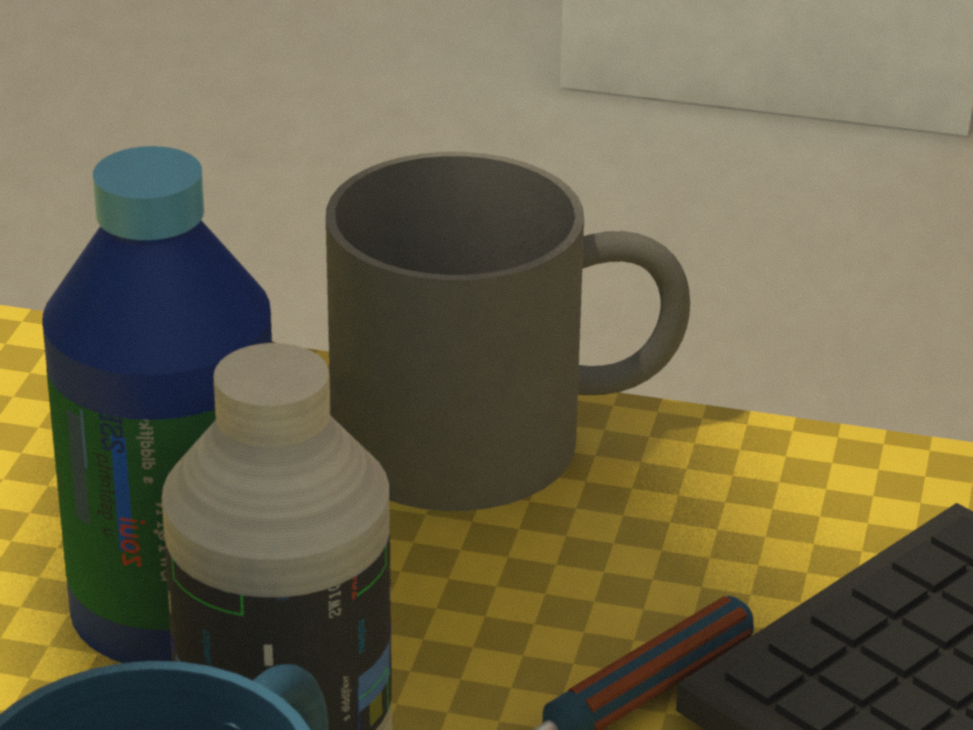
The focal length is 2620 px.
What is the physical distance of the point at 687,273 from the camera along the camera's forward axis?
215.3cm

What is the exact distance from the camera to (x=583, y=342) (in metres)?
2.063

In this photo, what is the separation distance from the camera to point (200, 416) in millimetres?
731

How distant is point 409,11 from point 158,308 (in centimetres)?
187.5

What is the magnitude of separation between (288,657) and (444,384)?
14.5 centimetres

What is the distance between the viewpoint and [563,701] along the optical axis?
74.4 cm

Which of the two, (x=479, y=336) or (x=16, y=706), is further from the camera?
(x=479, y=336)

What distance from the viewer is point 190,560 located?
2.269 feet

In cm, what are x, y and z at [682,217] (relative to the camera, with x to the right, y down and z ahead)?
(16.6, -12.5, 223.1)

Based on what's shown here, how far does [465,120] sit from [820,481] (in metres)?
1.542

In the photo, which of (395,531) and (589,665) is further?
(395,531)

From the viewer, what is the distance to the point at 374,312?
814 millimetres

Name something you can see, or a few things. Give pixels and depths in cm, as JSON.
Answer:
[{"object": "mug", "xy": [473, 343], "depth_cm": 81.1}]

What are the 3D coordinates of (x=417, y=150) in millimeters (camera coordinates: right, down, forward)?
(-61, -190, 2327)

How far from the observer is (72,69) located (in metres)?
2.453

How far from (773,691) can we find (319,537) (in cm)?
14.7

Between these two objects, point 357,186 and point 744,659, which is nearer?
point 744,659

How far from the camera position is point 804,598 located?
2.654 feet
